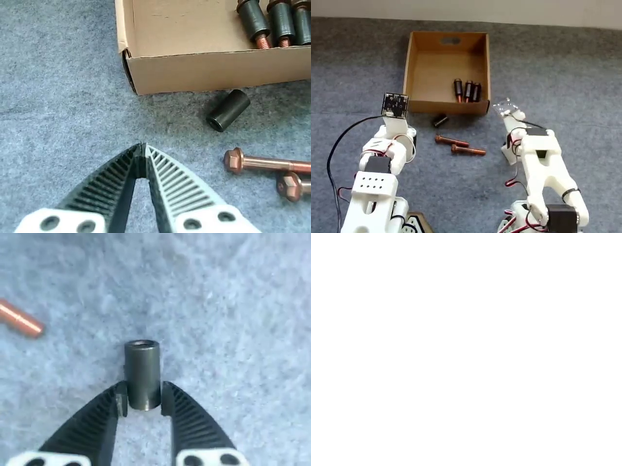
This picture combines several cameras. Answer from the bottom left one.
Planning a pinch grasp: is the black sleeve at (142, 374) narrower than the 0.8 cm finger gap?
No
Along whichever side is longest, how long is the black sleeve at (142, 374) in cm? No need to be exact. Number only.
4
